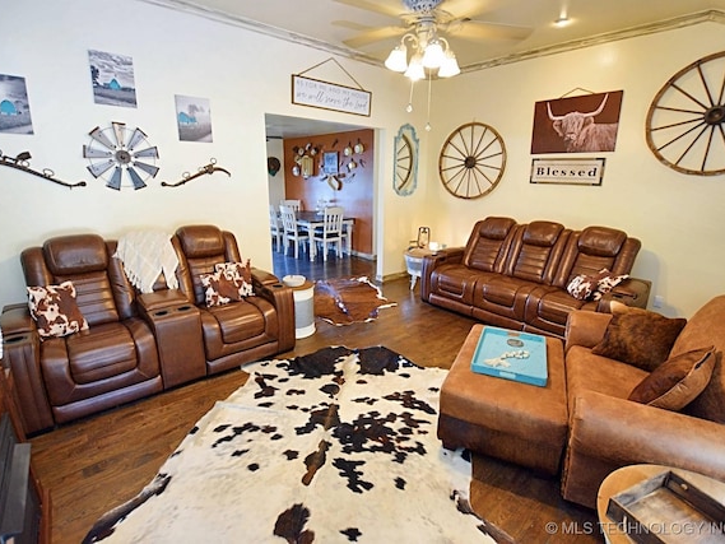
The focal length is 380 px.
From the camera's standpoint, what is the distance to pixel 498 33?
115 inches

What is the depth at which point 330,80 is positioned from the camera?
4334mm

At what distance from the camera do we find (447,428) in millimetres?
2059

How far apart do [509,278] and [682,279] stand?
62.0 inches

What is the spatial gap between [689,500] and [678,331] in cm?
128

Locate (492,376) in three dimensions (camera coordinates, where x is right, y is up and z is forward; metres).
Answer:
(0.73, -0.58, 2.09)

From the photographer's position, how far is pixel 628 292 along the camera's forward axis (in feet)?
10.2

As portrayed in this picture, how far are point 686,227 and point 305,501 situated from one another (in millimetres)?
4043

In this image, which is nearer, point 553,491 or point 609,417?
point 609,417

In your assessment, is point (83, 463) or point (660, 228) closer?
point (83, 463)

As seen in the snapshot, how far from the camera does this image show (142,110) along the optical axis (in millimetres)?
3201

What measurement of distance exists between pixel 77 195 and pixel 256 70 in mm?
1995

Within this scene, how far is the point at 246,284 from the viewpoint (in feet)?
11.1

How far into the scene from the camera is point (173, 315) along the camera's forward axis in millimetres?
2711

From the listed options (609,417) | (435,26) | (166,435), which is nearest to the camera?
(609,417)

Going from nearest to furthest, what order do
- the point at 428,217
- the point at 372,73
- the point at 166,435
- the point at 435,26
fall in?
the point at 166,435, the point at 435,26, the point at 372,73, the point at 428,217

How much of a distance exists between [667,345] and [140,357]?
10.8ft

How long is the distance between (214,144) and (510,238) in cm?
336

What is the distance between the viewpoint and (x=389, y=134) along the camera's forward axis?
5155 millimetres

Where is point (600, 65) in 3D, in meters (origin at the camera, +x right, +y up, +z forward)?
(2.45, 2.12, 3.82)

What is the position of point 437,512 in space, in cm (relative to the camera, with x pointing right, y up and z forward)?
(35, -113, 175)

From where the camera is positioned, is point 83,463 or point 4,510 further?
point 83,463

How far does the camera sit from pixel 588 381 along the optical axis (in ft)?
6.60
